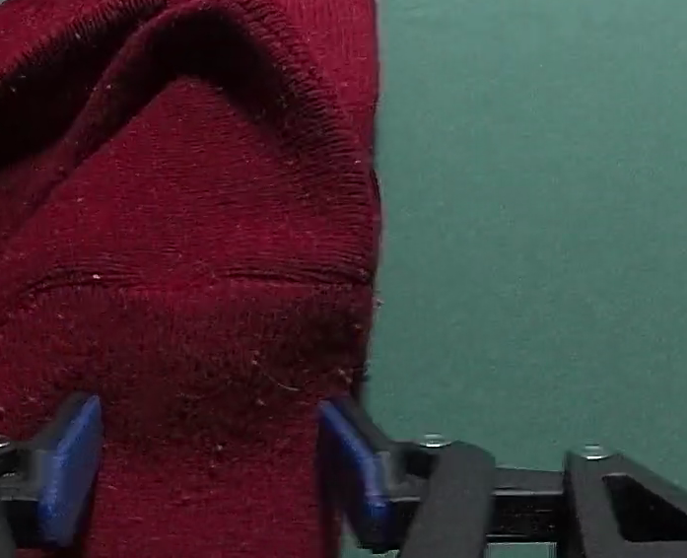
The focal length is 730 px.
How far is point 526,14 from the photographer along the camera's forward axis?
0.918ft

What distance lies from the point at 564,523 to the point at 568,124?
0.602 feet

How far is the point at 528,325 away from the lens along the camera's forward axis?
0.202m

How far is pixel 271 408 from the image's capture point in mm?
151

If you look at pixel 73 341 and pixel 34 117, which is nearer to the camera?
pixel 73 341

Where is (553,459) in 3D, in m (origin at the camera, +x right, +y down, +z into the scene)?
(0.055, 0.046, 0.178)

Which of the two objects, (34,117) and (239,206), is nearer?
(239,206)

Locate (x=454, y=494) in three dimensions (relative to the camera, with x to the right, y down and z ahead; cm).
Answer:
(1.4, 2.7, 8.7)

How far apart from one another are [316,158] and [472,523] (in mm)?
120

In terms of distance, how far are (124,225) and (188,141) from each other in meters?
0.031

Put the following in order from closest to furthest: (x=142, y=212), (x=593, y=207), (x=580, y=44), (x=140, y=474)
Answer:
(x=140, y=474), (x=142, y=212), (x=593, y=207), (x=580, y=44)

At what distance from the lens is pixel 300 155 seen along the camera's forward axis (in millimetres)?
183

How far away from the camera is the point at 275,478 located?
0.145 m

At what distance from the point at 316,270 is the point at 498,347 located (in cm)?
6.3

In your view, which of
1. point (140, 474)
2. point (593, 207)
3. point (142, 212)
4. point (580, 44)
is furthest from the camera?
point (580, 44)

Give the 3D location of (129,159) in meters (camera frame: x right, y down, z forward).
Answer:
(-0.056, -0.032, 0.186)

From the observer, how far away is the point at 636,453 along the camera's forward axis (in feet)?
0.571

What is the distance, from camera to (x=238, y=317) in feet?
0.500

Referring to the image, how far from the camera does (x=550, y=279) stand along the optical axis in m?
0.209

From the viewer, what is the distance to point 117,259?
0.165 metres

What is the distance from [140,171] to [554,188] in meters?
0.129

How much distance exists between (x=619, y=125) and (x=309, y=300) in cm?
13.9

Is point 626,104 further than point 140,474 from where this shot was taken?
Yes
